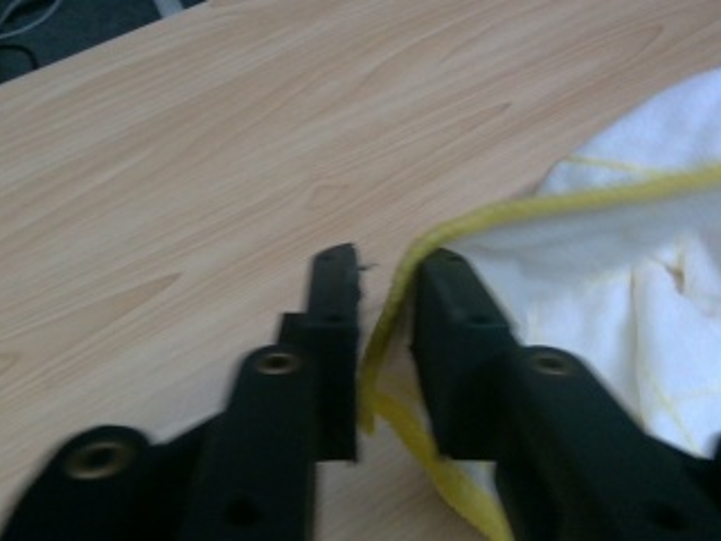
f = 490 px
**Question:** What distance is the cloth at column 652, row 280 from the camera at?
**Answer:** That's 0.170m.

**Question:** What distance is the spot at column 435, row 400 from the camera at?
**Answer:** That's 0.082m.

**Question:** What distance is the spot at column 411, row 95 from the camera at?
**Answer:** That's 0.252m.

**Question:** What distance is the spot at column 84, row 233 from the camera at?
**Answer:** That's 0.226m.

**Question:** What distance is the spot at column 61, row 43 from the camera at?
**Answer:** That's 1.257m.

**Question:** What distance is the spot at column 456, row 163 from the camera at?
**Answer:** That's 0.226m.

